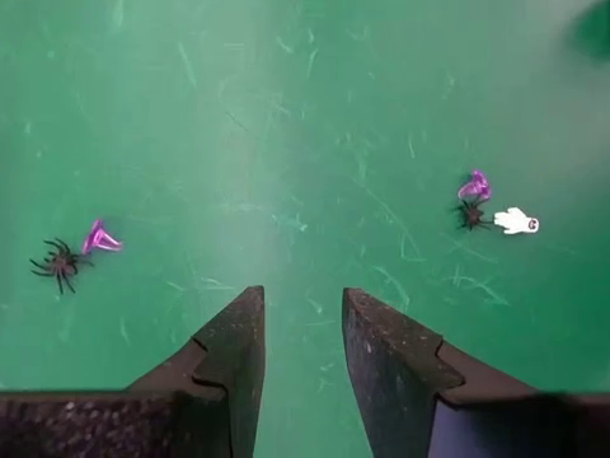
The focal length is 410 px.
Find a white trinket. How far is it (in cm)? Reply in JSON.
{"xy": [516, 222], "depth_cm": 32.8}
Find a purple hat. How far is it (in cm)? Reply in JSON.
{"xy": [99, 238], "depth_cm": 25.9}
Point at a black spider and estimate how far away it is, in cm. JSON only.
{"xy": [56, 265], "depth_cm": 25.1}
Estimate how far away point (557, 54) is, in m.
0.36
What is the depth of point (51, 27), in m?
0.27
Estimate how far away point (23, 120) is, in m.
0.26
